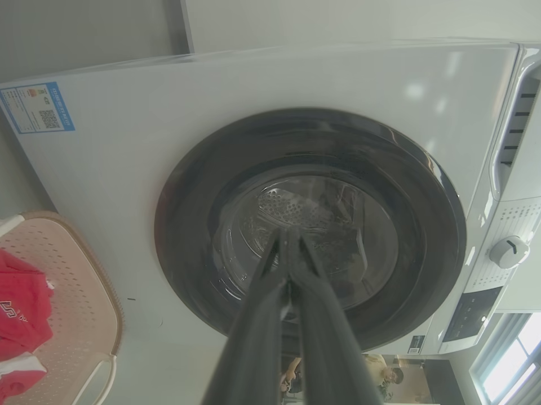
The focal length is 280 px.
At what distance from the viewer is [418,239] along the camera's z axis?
0.392 meters

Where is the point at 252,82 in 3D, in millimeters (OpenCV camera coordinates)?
(-21, -146, 345)

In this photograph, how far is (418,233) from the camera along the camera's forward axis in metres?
0.387

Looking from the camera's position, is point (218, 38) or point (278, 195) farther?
point (218, 38)

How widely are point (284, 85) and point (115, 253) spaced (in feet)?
1.497

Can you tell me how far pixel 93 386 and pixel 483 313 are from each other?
720 millimetres

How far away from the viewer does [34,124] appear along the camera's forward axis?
1.452ft

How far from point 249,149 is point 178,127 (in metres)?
0.106

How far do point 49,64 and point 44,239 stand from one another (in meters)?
0.348

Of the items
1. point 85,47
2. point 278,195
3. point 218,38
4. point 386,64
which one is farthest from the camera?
point 218,38

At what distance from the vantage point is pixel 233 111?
0.366 meters

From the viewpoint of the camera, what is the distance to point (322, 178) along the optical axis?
402 millimetres

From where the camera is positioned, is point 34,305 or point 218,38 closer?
point 34,305

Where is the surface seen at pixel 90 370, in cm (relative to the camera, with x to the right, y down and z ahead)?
(-30.5, 28.5, 46.8)

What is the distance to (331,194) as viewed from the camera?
1.404 feet

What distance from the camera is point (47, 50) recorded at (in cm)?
54.6

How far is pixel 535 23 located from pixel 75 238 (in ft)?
4.281

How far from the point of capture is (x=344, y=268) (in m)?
0.499

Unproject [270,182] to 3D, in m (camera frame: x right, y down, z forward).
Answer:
(0.001, -0.028, 0.404)

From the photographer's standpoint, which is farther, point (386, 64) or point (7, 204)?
point (7, 204)

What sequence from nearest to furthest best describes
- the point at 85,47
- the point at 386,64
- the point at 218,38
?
the point at 386,64, the point at 85,47, the point at 218,38

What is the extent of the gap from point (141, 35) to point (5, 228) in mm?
736

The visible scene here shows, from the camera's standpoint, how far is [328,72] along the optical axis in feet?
1.063
